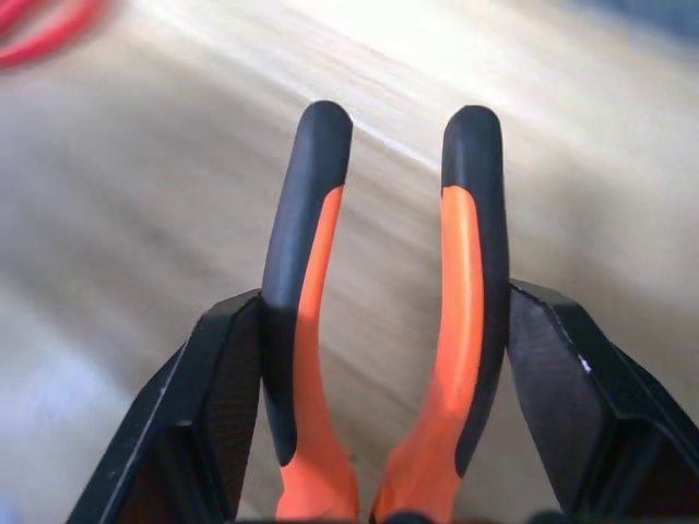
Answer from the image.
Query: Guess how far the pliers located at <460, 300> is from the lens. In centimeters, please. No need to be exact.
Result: 9 centimeters
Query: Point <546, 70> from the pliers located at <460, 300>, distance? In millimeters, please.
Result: 139 millimeters
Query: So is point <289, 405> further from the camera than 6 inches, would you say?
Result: no
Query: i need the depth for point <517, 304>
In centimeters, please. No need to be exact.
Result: 9 centimeters
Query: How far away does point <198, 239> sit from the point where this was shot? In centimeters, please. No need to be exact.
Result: 17 centimeters
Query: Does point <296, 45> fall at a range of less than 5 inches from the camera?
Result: no
